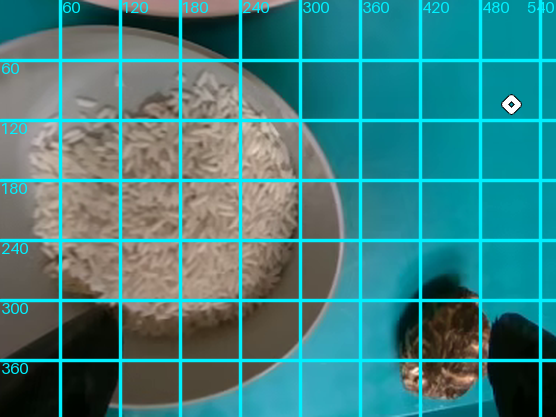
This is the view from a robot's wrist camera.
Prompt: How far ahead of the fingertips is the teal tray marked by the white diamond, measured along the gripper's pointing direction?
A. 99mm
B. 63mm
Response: A

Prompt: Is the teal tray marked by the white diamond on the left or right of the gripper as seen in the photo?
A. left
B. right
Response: B

